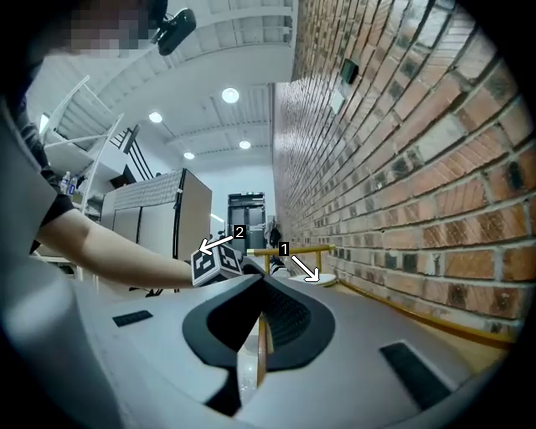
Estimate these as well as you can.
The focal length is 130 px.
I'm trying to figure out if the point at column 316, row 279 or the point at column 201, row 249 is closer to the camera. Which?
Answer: The point at column 201, row 249.
